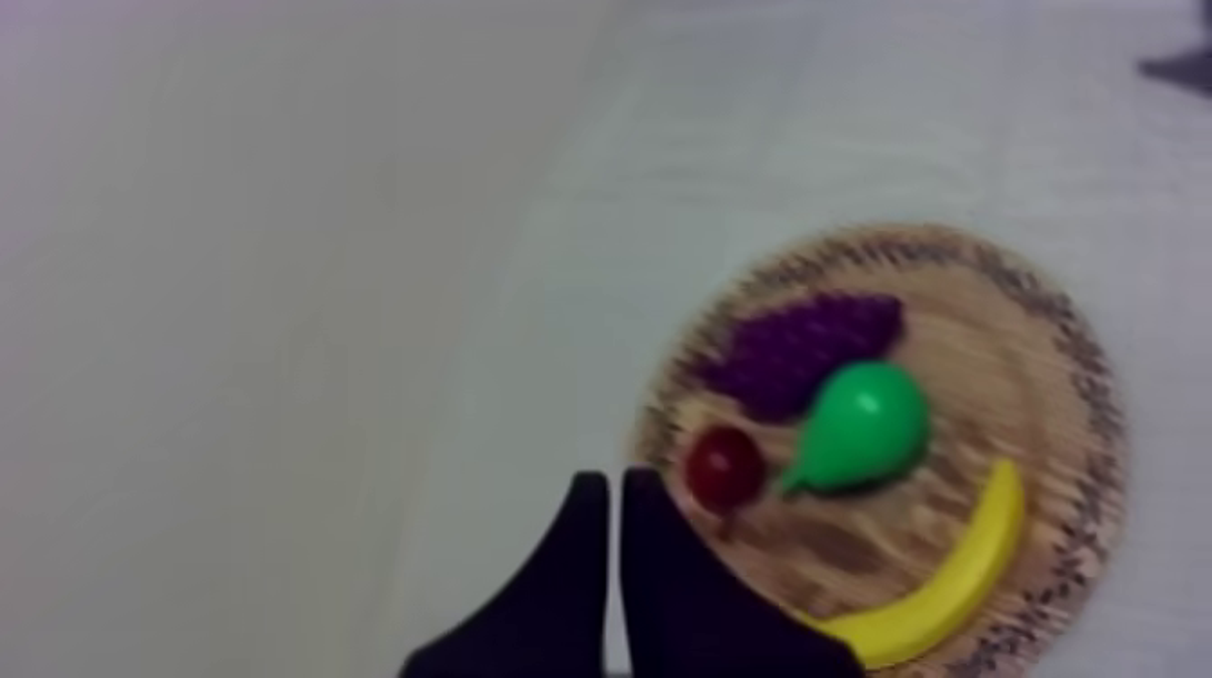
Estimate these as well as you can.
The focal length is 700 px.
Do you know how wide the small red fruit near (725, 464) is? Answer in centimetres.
Looks like 5.0 cm.
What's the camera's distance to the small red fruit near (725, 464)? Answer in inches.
Looks like 16.5 in.
